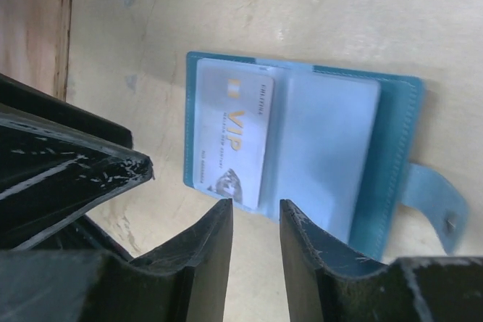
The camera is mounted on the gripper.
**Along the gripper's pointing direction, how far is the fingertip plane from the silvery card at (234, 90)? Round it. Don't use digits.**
Eight centimetres.

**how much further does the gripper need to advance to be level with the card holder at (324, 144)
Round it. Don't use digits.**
Four centimetres.

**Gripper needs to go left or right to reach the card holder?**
Right.

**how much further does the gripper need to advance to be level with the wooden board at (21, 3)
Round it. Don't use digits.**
Twenty-six centimetres.

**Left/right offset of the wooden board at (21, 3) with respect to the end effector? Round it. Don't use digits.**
Twenty-five centimetres left.

